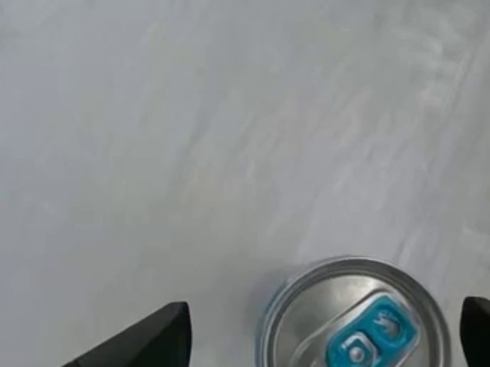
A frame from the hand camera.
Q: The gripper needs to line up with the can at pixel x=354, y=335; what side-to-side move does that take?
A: 9 mm to the right or so.
